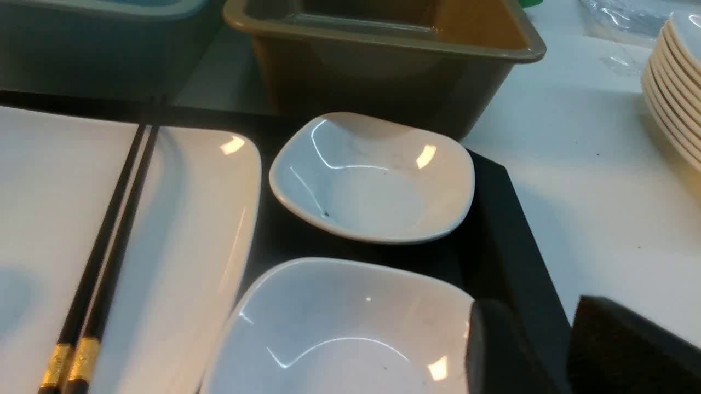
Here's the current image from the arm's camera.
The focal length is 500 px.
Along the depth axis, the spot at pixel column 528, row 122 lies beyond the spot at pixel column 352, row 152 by 2.8 inches.
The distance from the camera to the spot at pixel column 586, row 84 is 18.8 inches.
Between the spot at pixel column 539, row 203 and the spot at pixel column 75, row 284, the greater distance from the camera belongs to the spot at pixel column 539, row 203.
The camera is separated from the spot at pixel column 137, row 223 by 11.1 inches.
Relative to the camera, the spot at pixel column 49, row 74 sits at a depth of 14.0 inches.
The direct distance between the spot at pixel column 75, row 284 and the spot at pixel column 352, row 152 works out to 7.2 inches.
